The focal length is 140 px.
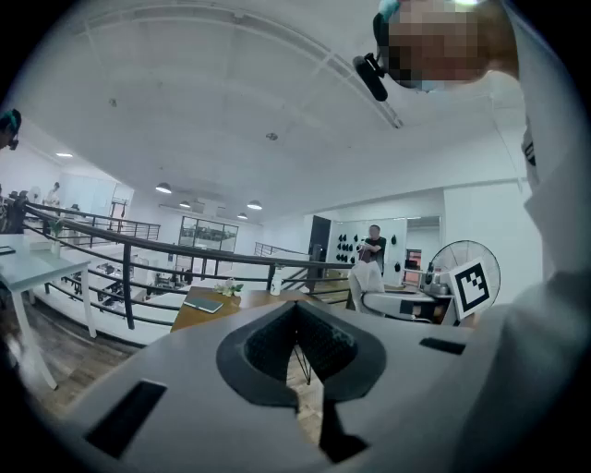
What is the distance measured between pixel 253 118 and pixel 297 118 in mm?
903

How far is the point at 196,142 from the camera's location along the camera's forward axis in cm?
279.7

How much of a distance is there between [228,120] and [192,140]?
130.7cm

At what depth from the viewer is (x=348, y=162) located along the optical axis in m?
2.798

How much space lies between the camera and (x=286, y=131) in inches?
102.82

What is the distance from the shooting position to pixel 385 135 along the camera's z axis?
2.101 m

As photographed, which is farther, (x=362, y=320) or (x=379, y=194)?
(x=379, y=194)

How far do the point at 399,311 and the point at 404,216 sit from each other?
4.602m

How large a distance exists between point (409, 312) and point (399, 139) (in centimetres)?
307.1

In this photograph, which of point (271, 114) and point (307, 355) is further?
point (271, 114)

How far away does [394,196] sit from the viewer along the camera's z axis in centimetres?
199.4

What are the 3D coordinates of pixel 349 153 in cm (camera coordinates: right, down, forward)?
(122.5, -182.0, 279.2)

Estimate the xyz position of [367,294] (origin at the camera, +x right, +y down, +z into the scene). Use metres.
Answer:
(0.112, 0.093, 0.192)

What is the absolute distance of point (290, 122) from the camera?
236.1 centimetres

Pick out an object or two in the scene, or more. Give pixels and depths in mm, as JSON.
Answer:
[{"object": "ceiling", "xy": [231, 111], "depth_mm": 2085}]

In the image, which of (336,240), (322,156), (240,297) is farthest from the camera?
(336,240)

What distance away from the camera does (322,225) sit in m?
5.012

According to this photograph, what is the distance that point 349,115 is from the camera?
1989 mm
